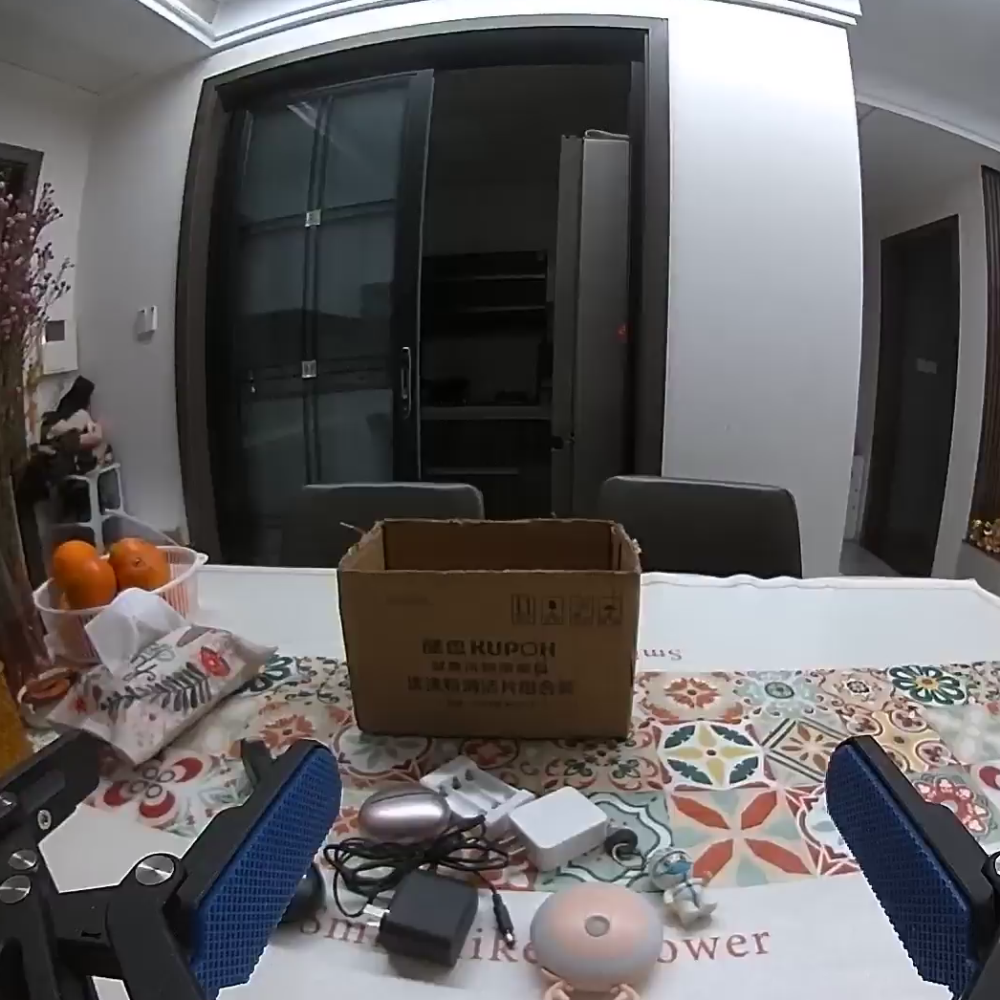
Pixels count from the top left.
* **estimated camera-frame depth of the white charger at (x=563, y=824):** 35 centimetres.
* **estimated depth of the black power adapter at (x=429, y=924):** 26 centimetres.
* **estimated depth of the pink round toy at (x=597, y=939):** 26 centimetres.
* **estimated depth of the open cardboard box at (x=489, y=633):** 43 centimetres.
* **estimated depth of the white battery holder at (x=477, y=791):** 40 centimetres.
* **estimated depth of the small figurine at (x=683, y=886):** 31 centimetres.
